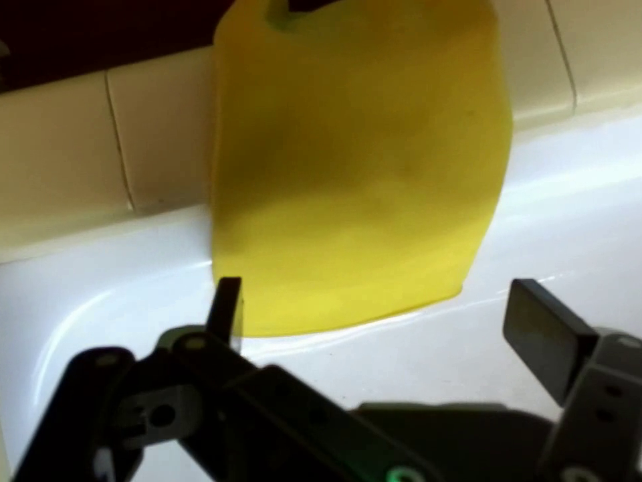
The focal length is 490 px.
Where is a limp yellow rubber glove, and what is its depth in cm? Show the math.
Pixel: (364, 109)
Edges: (213, 168), (505, 168)
Span in the image = 505 - 213 = 292 px
Physical span ≈ 10.1 cm
Depth = focal length · physical span / span in the image = 490 · 10.1 / 292 = 16.9 cm
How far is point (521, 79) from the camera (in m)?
0.17
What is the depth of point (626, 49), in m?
0.17
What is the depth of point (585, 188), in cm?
20.2
